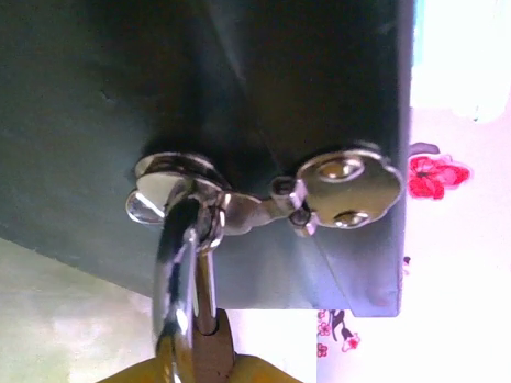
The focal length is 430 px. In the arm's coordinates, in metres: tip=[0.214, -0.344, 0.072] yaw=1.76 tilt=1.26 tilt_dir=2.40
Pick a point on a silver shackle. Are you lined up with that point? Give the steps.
Silver shackle: pixel (175, 299)
Spot straight below the gripper: (7, 335)
Gap right in the picture ≈ -0.038 m (measured in the arm's xy plane; from this camera angle, the point appears right of the landing spot)
Gap up in the picture ≈ 0.016 m
Picture right, in the arm's axes = (cos(yaw), sin(yaw)) = (cos(1.76), sin(1.76)) = (-0.188, 0.982)
Picture up, in the arm's axes = (-sin(yaw), cos(yaw)) = (-0.982, -0.188)
Move = gap right × picture right + gap up × picture up = -0.038 × (-0.188, 0.982) + 0.016 × (-0.982, -0.188) = (-0.009, -0.040) m
New position = tip + move = (0.214, -0.344) + (-0.009, -0.040) = (0.205, -0.384) m
Distance to move = √((-0.009)² + (-0.040)²) = 0.041 m
Lined up (within 0.02 m)? 0.041 ≥ 0.02, so no
